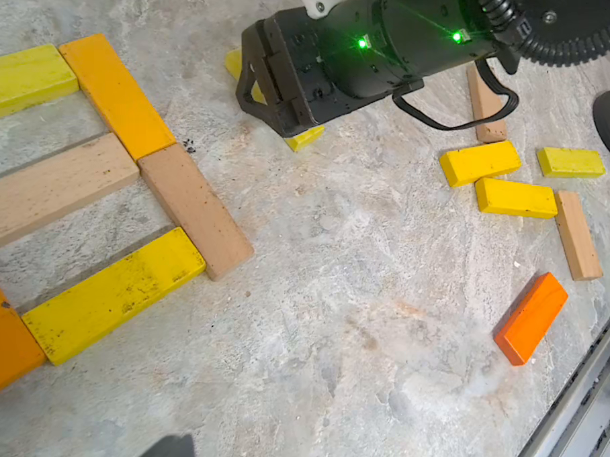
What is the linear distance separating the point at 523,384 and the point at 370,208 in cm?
18.8

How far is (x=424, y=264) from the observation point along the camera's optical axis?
0.367 metres

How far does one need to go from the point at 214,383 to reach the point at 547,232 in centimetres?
32.9

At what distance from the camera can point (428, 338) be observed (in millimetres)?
346

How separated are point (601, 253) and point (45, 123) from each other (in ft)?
1.627

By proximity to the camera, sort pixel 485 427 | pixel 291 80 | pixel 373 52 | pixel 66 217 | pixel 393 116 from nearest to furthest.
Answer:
1. pixel 373 52
2. pixel 291 80
3. pixel 66 217
4. pixel 485 427
5. pixel 393 116

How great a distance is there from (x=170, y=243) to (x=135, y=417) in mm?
92

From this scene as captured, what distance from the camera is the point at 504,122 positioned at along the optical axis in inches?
17.41

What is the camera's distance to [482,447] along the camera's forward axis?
32.8 centimetres

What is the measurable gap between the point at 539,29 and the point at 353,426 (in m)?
0.255

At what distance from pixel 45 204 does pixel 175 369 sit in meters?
0.116

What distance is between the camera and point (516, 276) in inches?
15.30

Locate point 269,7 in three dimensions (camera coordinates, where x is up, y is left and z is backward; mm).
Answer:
(187, 29, -412)

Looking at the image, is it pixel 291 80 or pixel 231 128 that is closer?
pixel 291 80

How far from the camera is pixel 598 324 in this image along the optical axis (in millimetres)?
397

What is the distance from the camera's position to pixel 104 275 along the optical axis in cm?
29.3

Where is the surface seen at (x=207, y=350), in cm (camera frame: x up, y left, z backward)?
(-7.0, 5.6, -30.6)

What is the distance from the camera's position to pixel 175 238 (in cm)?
30.9

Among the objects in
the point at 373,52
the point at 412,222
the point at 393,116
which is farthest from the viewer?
the point at 393,116

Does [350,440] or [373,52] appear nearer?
[373,52]

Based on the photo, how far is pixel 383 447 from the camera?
0.311 metres

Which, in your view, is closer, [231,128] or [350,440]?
[350,440]

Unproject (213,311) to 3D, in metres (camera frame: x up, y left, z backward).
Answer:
(-0.048, 0.054, -0.314)
